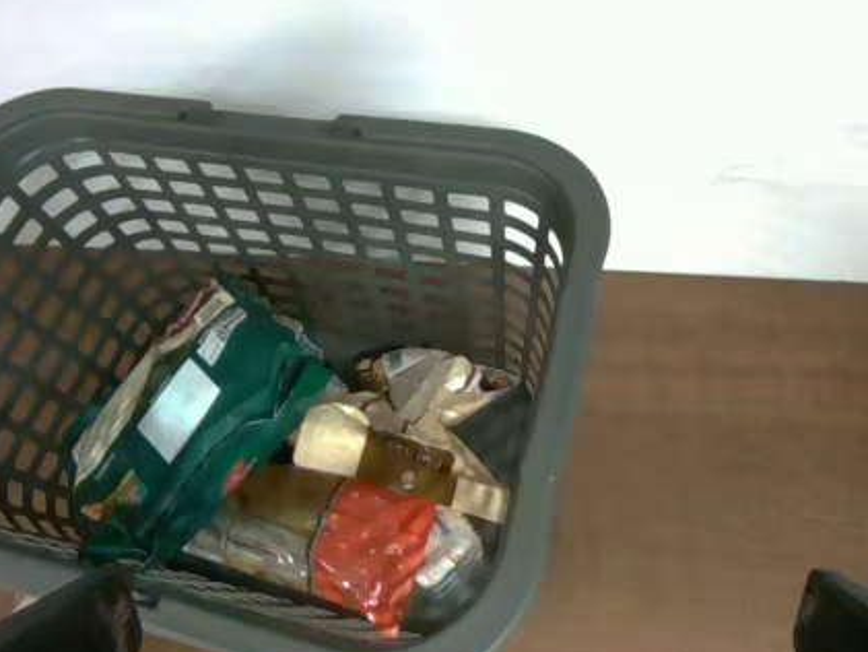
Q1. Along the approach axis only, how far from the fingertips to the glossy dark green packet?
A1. 32.2 cm.

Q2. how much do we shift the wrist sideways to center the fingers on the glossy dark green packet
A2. Left: 16.5 cm.

